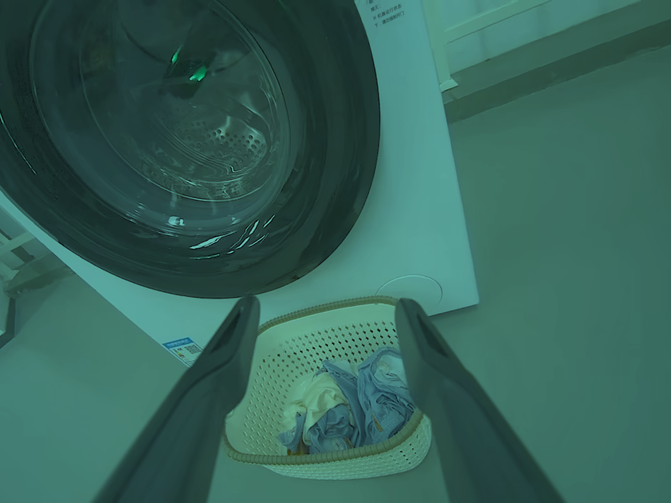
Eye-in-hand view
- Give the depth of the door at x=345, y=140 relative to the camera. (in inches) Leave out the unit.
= 14.0
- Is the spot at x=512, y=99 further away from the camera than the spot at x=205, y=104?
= Yes
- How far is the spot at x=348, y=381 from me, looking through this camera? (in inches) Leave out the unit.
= 19.7
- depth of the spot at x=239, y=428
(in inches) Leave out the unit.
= 18.4
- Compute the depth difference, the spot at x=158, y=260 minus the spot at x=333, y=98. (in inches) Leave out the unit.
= 5.4
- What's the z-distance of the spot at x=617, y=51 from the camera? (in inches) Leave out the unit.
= 38.7
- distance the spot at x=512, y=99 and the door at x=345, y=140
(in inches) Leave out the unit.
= 37.6
